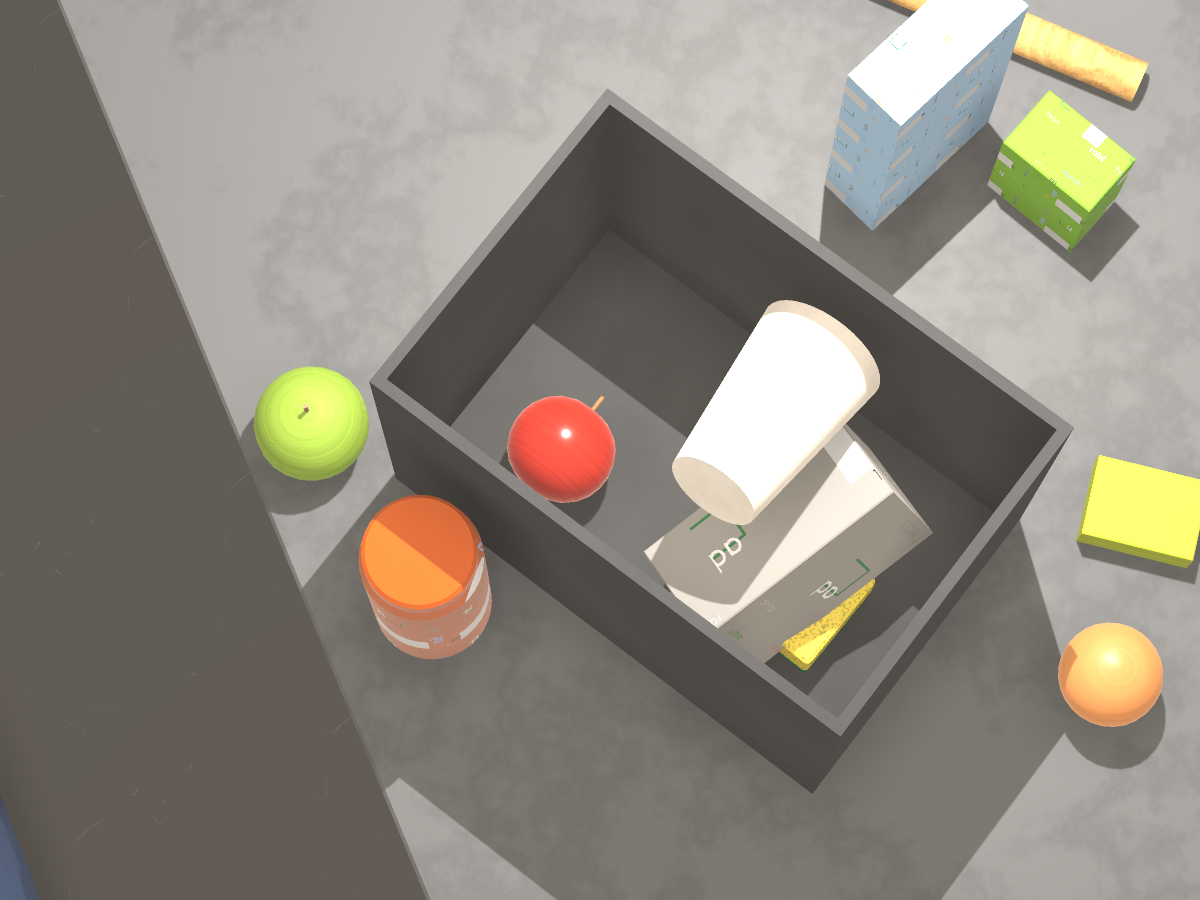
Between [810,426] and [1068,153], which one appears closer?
[810,426]

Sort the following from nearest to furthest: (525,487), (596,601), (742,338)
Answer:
(525,487) → (596,601) → (742,338)

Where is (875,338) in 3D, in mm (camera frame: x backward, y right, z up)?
(-1714, 147, 59)

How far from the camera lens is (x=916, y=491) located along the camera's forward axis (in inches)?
72.90

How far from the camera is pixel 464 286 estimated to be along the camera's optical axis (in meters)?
1.660

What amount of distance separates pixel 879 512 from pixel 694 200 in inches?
7.71

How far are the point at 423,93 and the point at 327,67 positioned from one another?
60 mm

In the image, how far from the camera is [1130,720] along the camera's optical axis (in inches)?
70.39

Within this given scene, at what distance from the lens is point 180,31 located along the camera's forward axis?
1921 millimetres

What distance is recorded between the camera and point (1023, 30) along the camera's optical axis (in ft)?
6.213

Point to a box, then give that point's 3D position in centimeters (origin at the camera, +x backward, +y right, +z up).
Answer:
[1060, 170], at (-181.8, 26.1, 15.8)

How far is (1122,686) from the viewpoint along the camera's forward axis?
5.811ft

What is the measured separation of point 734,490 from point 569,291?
24.9 cm

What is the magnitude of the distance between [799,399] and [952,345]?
90 mm

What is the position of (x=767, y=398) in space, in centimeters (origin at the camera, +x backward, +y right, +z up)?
(-168.5, 8.8, 2.7)

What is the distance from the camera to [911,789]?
1.814m

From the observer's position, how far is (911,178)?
1.856 m

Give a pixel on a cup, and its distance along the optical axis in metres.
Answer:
[774, 410], 1.683 metres

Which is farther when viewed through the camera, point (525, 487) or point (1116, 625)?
point (1116, 625)
